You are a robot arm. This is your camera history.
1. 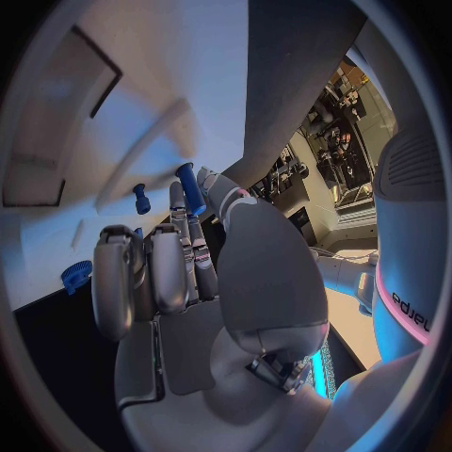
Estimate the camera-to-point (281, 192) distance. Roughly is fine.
roughly 146 cm
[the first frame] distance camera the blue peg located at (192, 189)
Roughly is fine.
roughly 12 cm
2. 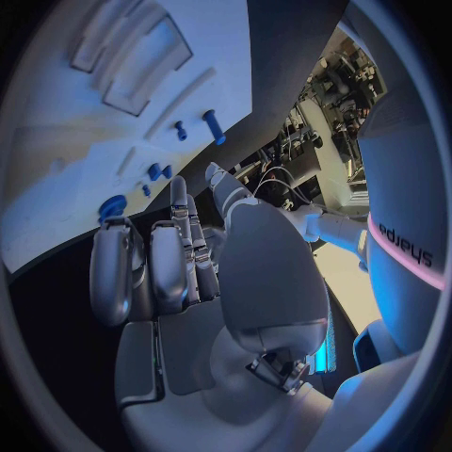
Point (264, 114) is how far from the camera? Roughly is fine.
roughly 28 cm
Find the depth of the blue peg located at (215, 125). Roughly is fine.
roughly 16 cm
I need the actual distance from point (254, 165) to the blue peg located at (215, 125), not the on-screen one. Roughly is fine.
roughly 163 cm
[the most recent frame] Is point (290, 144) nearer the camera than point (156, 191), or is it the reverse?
point (156, 191)
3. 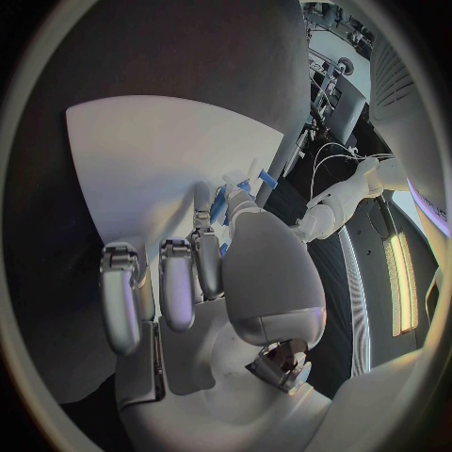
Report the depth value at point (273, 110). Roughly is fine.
roughly 17 cm
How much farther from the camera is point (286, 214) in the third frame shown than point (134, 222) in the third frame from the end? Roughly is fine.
157 cm
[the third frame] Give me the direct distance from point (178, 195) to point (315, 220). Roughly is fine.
roughly 40 cm
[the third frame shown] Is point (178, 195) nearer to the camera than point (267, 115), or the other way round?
point (178, 195)
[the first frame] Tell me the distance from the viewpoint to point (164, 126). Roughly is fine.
roughly 7 cm
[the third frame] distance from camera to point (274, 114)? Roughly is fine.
roughly 18 cm
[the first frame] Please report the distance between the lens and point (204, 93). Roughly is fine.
roughly 7 cm
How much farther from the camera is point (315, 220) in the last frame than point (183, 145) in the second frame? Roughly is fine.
13 cm
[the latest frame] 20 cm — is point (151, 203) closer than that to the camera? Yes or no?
yes
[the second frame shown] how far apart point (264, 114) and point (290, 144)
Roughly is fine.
roughly 130 cm
